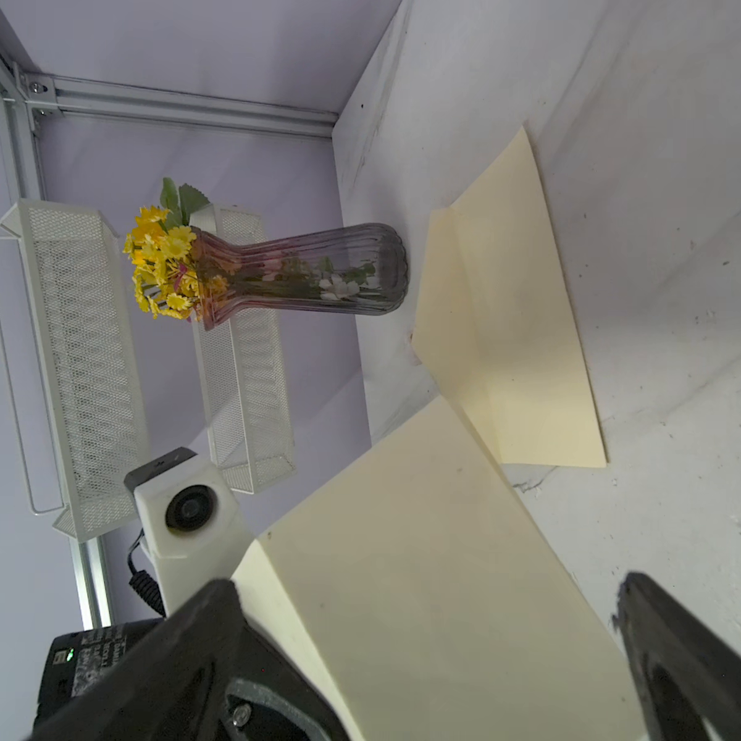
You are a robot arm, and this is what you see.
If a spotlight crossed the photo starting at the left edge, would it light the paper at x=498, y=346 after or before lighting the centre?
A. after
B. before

A.

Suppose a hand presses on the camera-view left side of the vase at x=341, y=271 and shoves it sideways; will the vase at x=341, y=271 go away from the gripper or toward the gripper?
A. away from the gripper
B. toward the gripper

B.

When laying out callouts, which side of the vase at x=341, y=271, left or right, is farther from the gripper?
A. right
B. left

B.

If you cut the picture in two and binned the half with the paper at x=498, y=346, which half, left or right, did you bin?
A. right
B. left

A.

